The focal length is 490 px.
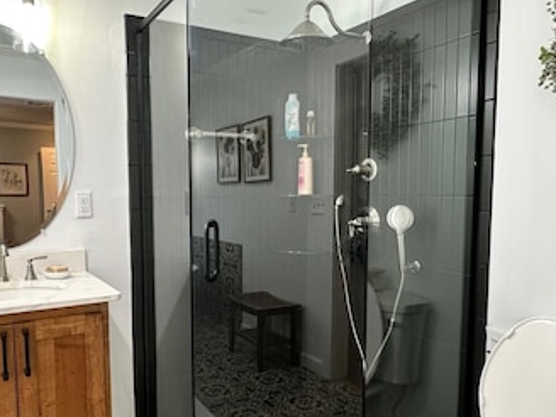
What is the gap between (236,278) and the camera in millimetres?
2164

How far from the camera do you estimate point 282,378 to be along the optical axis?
7.05ft

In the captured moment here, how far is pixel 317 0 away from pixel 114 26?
950 millimetres

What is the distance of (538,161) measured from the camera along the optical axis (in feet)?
6.33

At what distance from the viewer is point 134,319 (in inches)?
93.2

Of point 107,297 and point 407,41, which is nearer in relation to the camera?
point 107,297

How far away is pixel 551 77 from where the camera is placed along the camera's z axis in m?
1.80

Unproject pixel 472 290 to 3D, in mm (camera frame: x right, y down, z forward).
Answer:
(801, 354, 2162)

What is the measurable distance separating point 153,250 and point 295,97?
3.26 ft

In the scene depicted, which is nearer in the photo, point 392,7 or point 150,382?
point 392,7

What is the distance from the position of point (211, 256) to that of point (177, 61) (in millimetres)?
885

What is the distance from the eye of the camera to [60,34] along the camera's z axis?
7.01 feet

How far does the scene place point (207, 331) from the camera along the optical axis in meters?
2.16

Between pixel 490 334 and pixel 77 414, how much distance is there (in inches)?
61.3

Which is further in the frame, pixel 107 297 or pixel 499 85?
pixel 499 85

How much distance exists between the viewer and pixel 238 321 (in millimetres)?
2162

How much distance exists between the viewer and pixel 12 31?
2028 millimetres

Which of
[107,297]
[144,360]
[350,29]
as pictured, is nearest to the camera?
[107,297]

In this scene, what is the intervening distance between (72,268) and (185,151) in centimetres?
76

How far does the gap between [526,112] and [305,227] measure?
3.03 ft

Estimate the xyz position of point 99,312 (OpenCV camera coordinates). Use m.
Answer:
(-0.66, 0.38, 1.70)

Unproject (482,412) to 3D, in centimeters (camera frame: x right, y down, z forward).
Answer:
(70, 71, 176)

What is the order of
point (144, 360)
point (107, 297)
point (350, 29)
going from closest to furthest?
point (107, 297)
point (350, 29)
point (144, 360)
